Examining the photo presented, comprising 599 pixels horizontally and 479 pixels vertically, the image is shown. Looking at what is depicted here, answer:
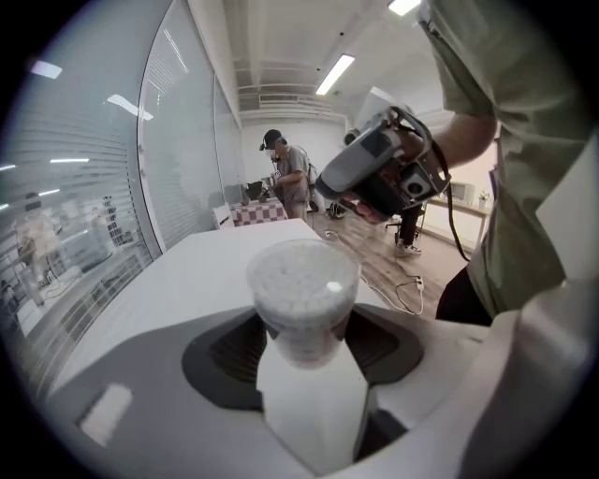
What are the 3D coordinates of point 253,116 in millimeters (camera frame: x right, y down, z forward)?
(-1146, -2949, 2686)

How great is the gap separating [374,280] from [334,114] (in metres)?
3.931

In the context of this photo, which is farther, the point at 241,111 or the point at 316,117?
the point at 316,117

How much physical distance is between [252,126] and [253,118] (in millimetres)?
217

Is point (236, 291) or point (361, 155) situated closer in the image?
point (361, 155)

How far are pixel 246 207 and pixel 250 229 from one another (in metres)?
0.841

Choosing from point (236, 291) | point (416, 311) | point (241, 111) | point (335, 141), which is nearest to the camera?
point (236, 291)

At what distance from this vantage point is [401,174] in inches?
5.39

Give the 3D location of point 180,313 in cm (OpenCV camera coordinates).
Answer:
(-21.7, 13.7, 19.0)

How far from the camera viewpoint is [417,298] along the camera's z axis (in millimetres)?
986

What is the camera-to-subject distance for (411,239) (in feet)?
5.530

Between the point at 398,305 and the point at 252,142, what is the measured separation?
164.09 inches

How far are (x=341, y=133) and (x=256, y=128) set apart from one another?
2.306 meters

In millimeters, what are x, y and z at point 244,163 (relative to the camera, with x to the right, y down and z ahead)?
(-1407, -1894, 3176)

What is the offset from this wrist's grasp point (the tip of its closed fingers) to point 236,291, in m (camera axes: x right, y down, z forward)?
(-0.133, 0.051, 0.142)

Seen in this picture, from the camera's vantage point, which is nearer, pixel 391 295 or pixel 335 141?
pixel 391 295

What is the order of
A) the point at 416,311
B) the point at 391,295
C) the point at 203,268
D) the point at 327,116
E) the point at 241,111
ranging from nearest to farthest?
1. the point at 203,268
2. the point at 416,311
3. the point at 391,295
4. the point at 241,111
5. the point at 327,116

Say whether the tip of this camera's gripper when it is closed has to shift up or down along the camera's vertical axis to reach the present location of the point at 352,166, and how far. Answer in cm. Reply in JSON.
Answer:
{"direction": "up", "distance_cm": 10.6}

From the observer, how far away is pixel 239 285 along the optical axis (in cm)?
26.9

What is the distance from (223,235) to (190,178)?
1.742 feet

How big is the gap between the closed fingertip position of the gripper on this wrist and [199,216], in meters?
1.014

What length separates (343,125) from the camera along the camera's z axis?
332.2cm

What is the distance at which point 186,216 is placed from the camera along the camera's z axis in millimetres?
667

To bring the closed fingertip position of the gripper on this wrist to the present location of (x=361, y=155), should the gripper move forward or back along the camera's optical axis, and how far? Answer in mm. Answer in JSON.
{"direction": "back", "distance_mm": 19}

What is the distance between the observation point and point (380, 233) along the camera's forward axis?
2378mm

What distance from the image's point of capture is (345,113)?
2.985 m

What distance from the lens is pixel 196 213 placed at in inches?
30.62
